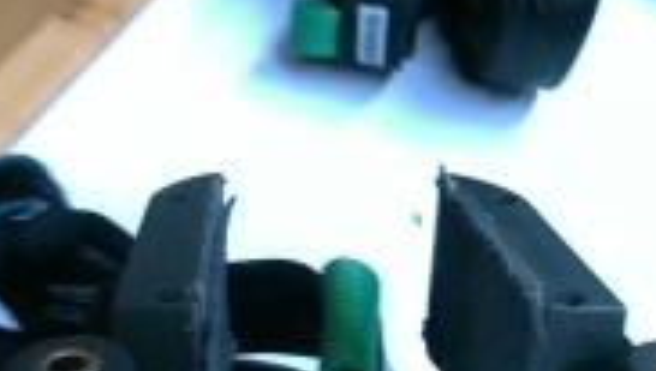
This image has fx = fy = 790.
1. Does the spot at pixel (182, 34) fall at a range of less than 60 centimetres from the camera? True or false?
true
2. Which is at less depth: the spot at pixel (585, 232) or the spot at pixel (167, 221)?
The spot at pixel (167, 221) is nearer.
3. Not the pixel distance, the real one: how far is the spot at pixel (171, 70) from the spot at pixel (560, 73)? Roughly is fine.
Approximately 13 centimetres.
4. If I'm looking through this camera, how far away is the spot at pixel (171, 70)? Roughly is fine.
Roughly 27 centimetres.
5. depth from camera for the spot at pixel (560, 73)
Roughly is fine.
Looks like 27 centimetres.
